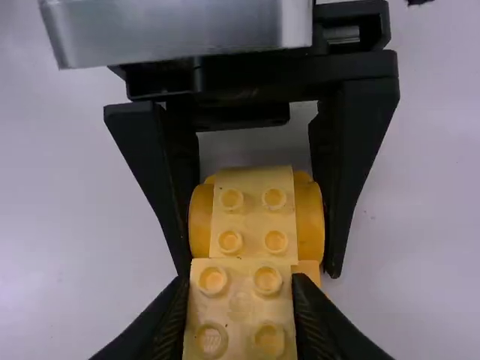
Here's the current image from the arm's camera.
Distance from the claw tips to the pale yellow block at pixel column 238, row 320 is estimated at 0.01 meters.
